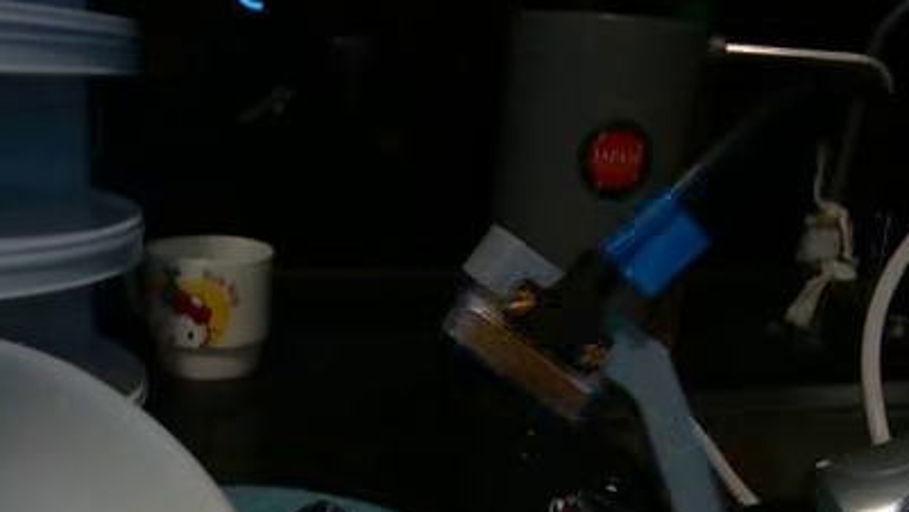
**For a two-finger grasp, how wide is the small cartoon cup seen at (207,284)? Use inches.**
About 3.0 inches

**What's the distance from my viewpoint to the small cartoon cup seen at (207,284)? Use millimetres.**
About 579 millimetres

